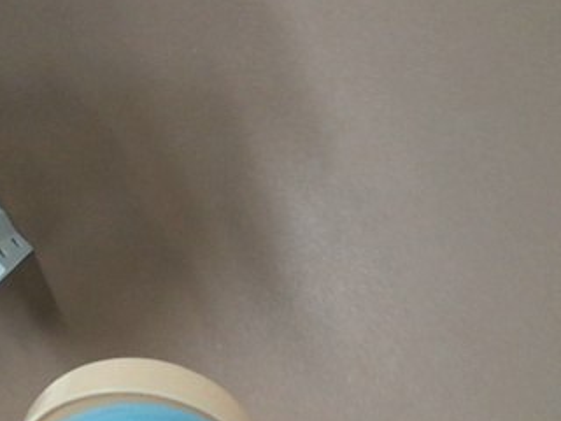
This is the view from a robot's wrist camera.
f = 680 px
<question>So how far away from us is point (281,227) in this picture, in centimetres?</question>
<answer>Around 24.4 centimetres</answer>
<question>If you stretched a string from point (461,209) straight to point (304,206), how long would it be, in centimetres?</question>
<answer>Around 5.6 centimetres</answer>
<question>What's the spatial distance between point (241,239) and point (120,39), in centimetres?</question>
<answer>Around 8.1 centimetres</answer>
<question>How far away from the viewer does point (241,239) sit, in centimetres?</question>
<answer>Around 24.3 centimetres</answer>
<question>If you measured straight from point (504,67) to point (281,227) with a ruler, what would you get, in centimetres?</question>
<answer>Around 9.3 centimetres</answer>
